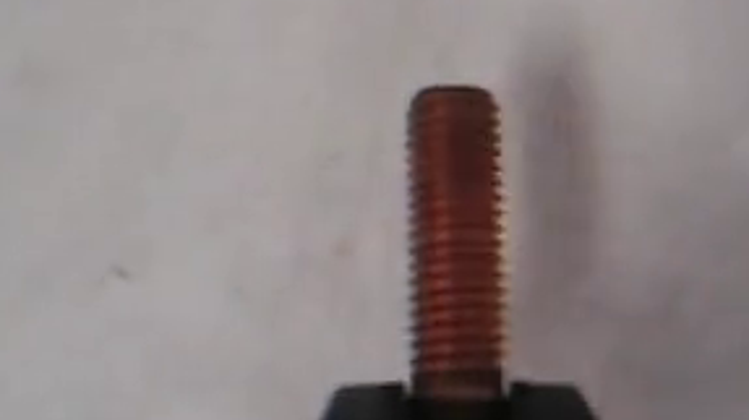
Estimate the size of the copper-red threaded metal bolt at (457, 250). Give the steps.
Physical span ≈ 2.9 cm
Endpoints: (454, 86), (460, 392)
Span in the image = sqrt((460 - 454)^2 + (392 - 86)^2) = 306 px
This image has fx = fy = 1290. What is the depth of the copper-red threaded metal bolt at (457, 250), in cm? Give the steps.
Depth = focal length * physical span / span in the image = 1290 * 2.9 / 306 = 12.2 cm
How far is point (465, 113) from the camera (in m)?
0.121
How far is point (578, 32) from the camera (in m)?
0.162
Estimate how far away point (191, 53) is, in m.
0.176
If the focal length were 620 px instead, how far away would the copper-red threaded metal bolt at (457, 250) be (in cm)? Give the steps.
Depth = focal length * physical span / span in the image = 620 * 2.9 / 306 = 5.9 cm
